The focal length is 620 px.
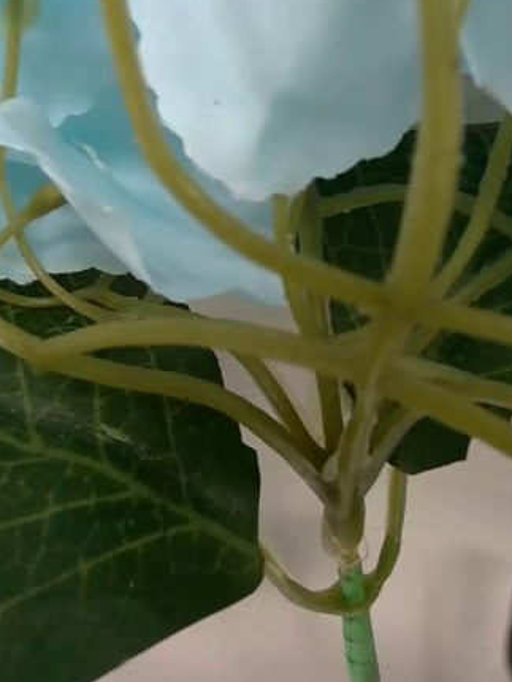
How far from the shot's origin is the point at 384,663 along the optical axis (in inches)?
5.46

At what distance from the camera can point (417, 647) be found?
5.43 inches

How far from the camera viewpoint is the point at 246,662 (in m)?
0.137

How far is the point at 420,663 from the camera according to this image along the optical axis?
0.456 feet

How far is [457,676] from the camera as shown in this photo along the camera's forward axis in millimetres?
141

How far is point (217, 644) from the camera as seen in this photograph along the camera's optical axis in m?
0.135

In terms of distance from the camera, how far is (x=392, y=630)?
0.136m

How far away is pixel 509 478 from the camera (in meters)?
0.127

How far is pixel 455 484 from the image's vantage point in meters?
0.127

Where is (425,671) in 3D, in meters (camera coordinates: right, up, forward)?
(0.037, -0.072, 0.140)
